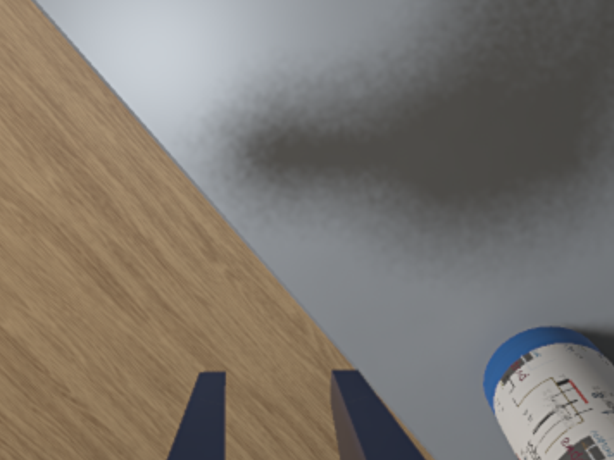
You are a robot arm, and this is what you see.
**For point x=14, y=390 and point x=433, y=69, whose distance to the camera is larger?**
Point x=14, y=390.

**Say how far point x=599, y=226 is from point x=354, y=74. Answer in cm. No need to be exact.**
Approximately 12 cm.

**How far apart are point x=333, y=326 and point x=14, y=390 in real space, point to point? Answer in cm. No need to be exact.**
Approximately 127 cm.

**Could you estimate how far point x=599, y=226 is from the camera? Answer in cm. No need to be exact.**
Approximately 30 cm.

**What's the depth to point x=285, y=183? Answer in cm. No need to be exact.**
Approximately 28 cm.

